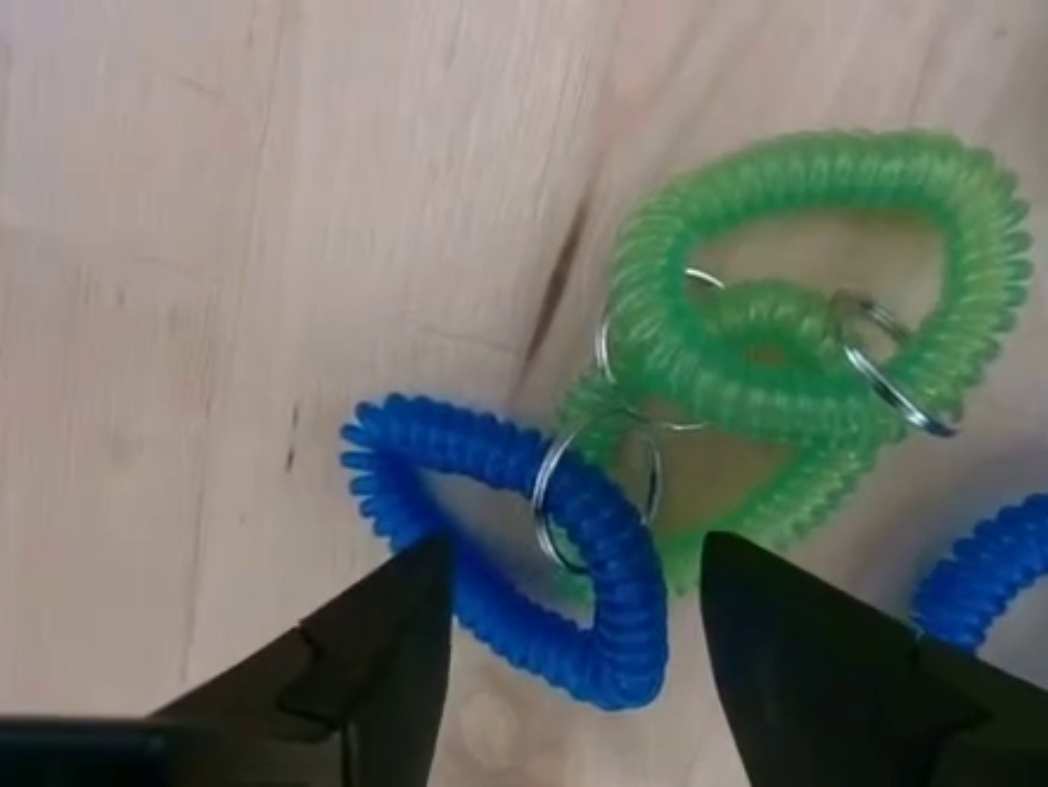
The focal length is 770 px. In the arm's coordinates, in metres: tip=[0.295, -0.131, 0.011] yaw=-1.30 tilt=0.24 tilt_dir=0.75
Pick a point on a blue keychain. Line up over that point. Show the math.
Blue keychain: pixel (501, 551)
Spot straight below the gripper: (554, 562)
Gap right in the picture ≈ -0.009 m
Gap up in the picture ≈ -0.002 m
Picture right, in the arm's axes = (cos(yaw), sin(yaw)) = (cos(-1.30), sin(-1.30)) = (0.267, -0.964)
Picture up, in the arm's axes = (-sin(yaw), cos(yaw)) = (0.964, 0.267)
Move = gap right × picture right + gap up × picture up = -0.009 × (0.267, -0.964) + (-0.002) × (0.964, 0.267) = (-0.004, 0.008) m
Goal = tip + move = (0.295, -0.131) + (-0.004, 0.008) = (0.291, -0.123) m
Length of the move = √((-0.004)² + 0.008²) = 0.009 m
Lined up before moving (within 0.02 m)? 0.009 < 0.02, so yes
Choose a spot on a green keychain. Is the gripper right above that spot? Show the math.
Green keychain: pixel (821, 299)
Spot straight below the gripper: (554, 562)
Gap right in the picture ≈ 0.037 m
Gap up in the picture ≈ 0.037 m
Picture right, in the arm's axes = (cos(yaw), sin(yaw)) = (cos(-1.30), sin(-1.30)) = (0.267, -0.964)
Picture up, in the arm's axes = (-sin(yaw), cos(yaw)) = (0.964, 0.267)
Move = gap right × picture right + gap up × picture up = 0.037 × (0.267, -0.964) + 0.037 × (0.964, 0.267) = (0.046, -0.026) m
Goal = tip + move = (0.295, -0.131) + (0.046, -0.026) = (0.341, -0.157) m
Length of the move = √(0.046² + (-0.026)²) = 0.053 m
Lined up (within 0.02 m)? 0.053 ≥ 0.02, so no
